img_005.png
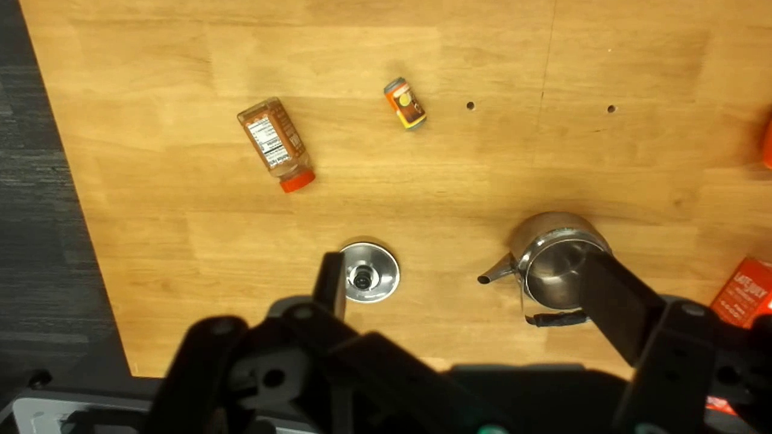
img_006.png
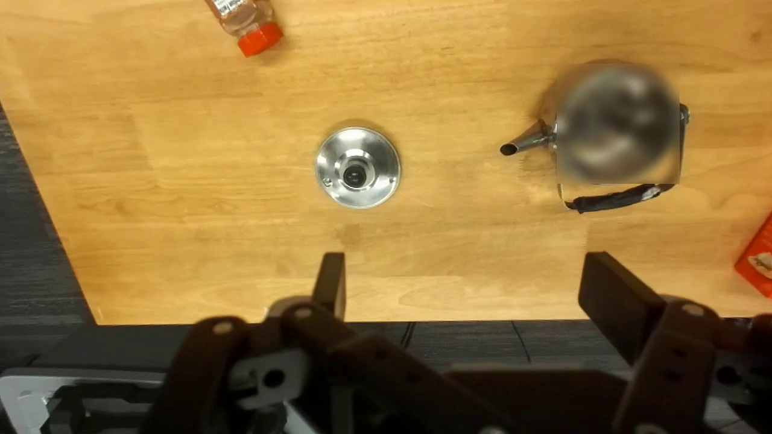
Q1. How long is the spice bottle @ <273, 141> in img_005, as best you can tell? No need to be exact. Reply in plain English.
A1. close to 108 mm

